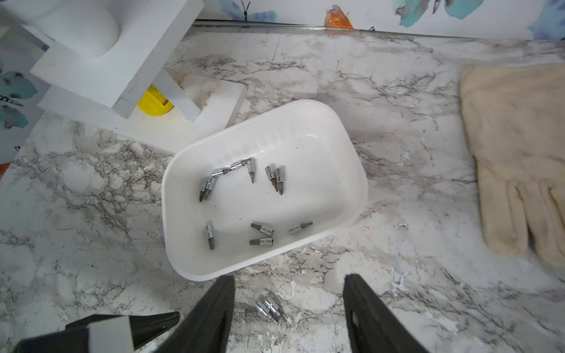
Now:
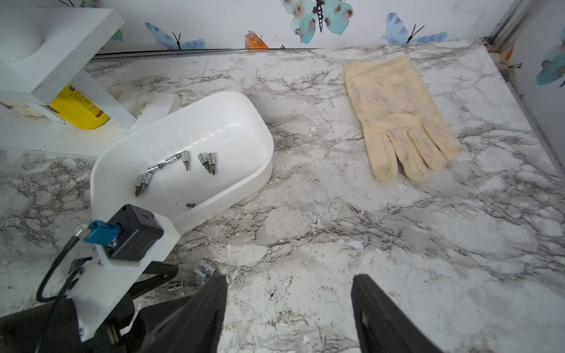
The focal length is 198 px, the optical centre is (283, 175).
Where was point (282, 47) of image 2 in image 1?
[372, 29]
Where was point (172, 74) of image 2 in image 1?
[238, 56]
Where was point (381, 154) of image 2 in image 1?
[502, 214]
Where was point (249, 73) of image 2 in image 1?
[328, 64]
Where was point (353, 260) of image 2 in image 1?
[442, 343]
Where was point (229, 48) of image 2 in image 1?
[303, 24]
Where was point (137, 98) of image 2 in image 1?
[202, 84]
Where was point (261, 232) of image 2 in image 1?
[330, 277]
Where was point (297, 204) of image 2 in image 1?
[376, 253]
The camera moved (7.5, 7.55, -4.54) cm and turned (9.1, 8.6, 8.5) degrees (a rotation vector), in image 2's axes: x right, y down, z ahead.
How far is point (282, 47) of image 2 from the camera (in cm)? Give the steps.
In image 1: (372, 29)
Lens distortion: small, but non-square pixels can throw off triangulation
Estimated depth ≈ 47.6 cm
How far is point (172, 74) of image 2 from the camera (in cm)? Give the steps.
In image 1: (238, 56)
Lens distortion: small, but non-square pixels can throw off triangulation
Estimated depth ≈ 45.5 cm
